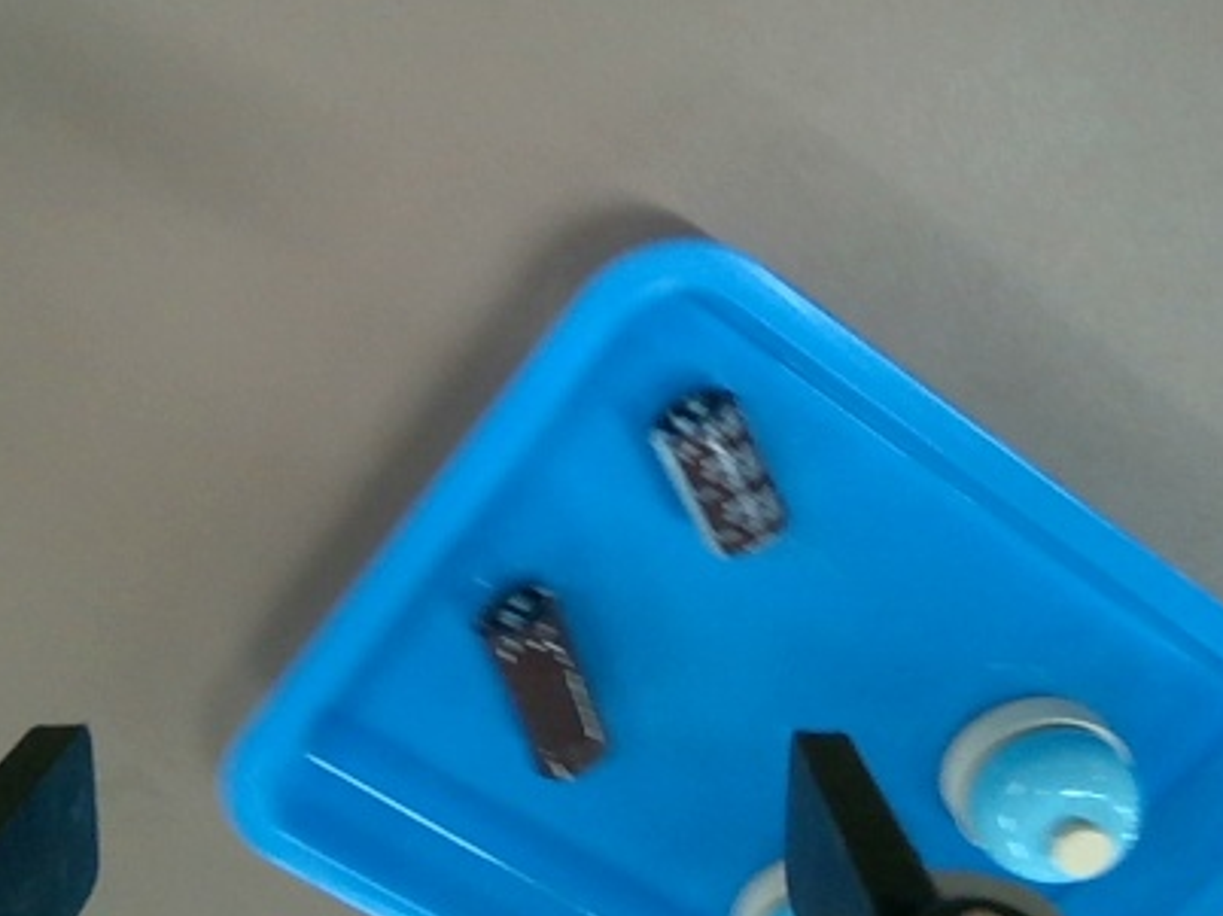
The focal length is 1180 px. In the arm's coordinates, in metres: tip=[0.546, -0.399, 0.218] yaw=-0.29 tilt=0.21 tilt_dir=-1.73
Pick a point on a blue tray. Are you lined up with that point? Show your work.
Blue tray: at (941, 585)
Where the gripper would land: (460, 339)
Offset right in the image: about 0.162 m
Offset up in the image: about -0.092 m
Image right, in the arm's axes = (cos(yaw), sin(yaw)) = (cos(-0.29), sin(-0.29)) = (0.958, -0.286)
Image up, in the arm's axes = (-sin(yaw), cos(yaw)) = (0.286, 0.958)
Move = offset right * image right + offset up * image up = 0.162 * (0.958, -0.286) + (-0.092) * (0.286, 0.958) = (0.129, -0.134) m
Target = tip + move = (0.546, -0.399) + (0.129, -0.134) = (0.675, -0.533) m
Distance to move = sqrt(0.129^2 + (-0.134)^2) = 0.186 m
Lined up (within 0.02 m)? 0.186 >= 0.02, so no
